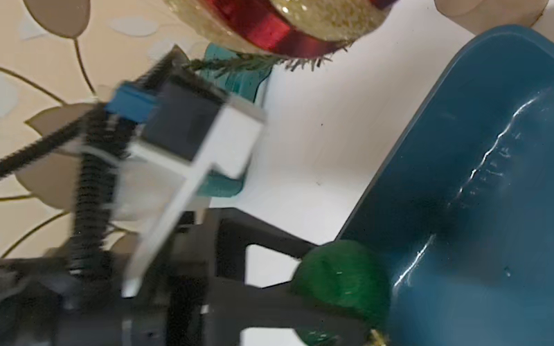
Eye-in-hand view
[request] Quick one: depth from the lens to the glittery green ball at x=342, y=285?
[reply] about 10.9 in
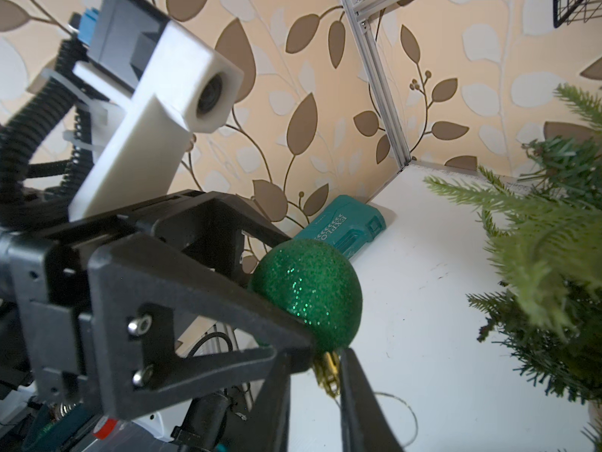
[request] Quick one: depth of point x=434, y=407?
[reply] about 14.4 in
